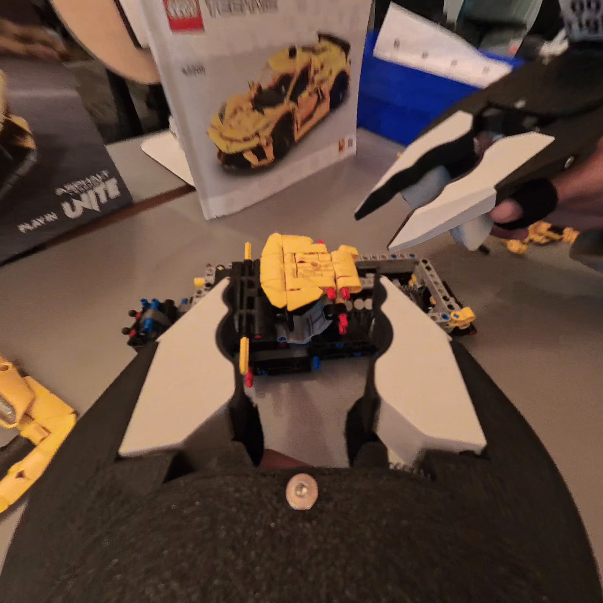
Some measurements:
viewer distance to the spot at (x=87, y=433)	6.4 centimeters
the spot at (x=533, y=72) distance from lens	17.1 centimeters
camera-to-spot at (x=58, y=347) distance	21.2 centimeters
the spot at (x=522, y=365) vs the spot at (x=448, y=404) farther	the spot at (x=522, y=365)
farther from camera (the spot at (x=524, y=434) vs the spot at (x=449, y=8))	the spot at (x=449, y=8)
